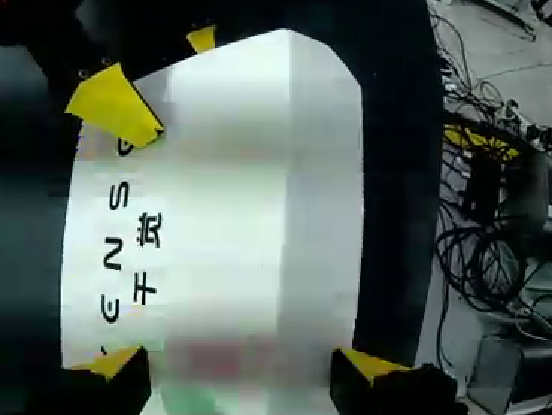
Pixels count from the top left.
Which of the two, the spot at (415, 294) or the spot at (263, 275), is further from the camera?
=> spot at (415, 294)
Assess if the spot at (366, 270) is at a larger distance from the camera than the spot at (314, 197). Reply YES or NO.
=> YES
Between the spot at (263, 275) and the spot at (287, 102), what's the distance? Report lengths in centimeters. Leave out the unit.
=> 5.8
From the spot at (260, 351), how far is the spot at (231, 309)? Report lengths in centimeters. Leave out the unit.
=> 1.7
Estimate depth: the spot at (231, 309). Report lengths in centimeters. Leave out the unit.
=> 9.8
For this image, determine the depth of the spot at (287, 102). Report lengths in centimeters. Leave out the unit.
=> 10.4
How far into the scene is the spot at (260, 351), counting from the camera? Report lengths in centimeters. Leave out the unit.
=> 9.2
